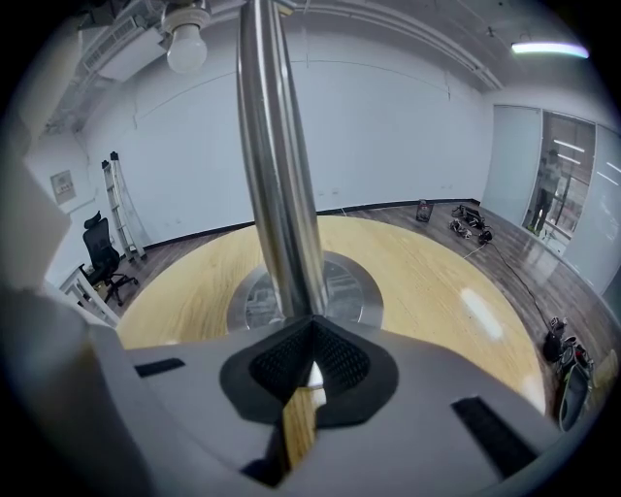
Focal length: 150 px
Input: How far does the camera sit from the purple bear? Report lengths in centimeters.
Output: I can't see the purple bear here.
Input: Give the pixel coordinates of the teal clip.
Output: I don't see any teal clip in this image.
